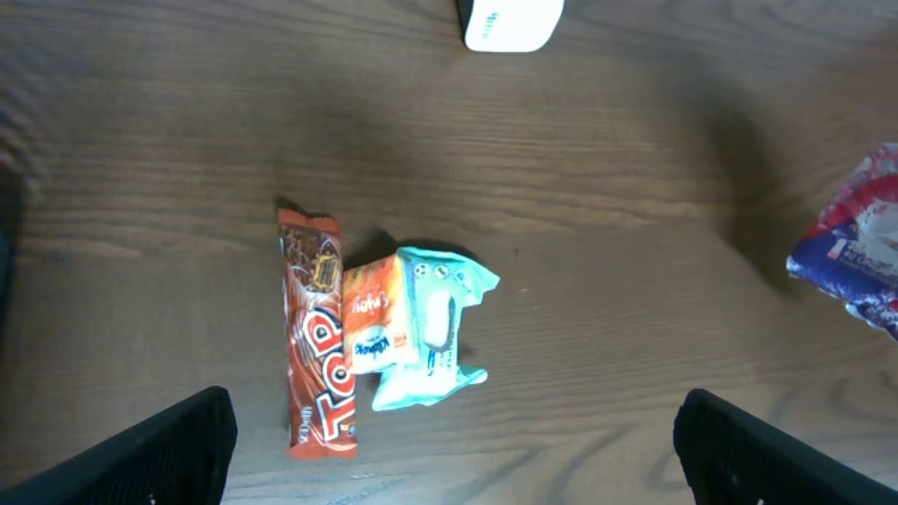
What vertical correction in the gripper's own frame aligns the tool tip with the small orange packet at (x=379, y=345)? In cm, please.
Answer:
Move 11.7 cm down.
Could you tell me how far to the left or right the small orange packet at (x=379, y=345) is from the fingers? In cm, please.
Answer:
It comes to 4.9 cm left.
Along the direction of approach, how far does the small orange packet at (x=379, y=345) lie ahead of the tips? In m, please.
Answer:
0.175 m in the pointing direction.
